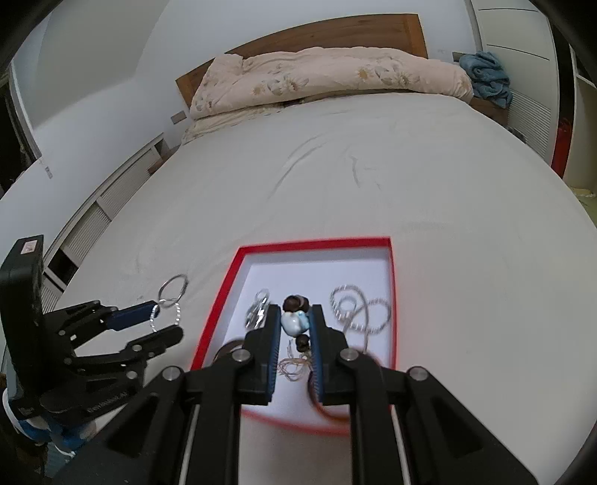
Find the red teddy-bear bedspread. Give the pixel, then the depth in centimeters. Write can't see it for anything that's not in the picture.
can't see it
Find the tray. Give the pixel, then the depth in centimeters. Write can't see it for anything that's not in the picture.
(220, 298), 26.9 centimetres
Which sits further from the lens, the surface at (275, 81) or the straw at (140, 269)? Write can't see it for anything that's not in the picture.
can't see it
